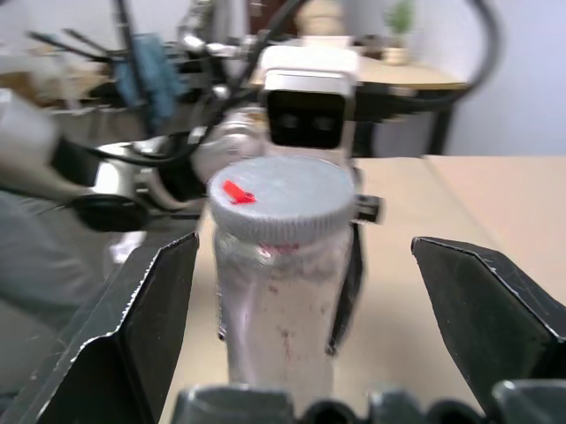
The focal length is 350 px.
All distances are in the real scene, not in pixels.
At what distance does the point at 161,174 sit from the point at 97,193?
5.5cm

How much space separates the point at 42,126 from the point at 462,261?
0.293 meters

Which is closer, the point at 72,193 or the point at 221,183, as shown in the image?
the point at 221,183

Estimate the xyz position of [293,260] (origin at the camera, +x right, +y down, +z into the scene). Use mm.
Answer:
(4, 13, 96)

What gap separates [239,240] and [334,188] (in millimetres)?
33

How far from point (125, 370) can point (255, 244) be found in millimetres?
45

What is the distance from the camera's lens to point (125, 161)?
29.3 cm

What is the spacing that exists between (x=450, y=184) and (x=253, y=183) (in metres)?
0.541

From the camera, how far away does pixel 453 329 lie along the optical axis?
0.083 m

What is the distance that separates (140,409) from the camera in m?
0.065

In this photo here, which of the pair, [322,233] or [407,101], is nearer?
[322,233]

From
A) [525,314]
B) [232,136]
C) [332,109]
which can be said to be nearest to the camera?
[525,314]

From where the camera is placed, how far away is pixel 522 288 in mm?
66

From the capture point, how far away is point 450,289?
0.277 feet

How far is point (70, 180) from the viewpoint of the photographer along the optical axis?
283 millimetres

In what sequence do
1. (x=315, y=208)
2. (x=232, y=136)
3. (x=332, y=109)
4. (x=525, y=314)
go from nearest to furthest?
(x=525, y=314) → (x=315, y=208) → (x=332, y=109) → (x=232, y=136)

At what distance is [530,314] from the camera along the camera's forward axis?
61 millimetres

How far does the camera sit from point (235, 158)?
0.265 m

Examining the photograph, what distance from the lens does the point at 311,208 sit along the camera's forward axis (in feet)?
0.312

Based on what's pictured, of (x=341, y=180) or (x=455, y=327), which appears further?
(x=341, y=180)

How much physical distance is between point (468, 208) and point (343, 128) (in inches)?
15.99

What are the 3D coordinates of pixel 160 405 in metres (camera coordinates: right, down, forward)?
(-0.024, 0.039, 0.071)

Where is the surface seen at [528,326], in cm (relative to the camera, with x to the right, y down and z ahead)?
(4.4, 2.0, 6.1)
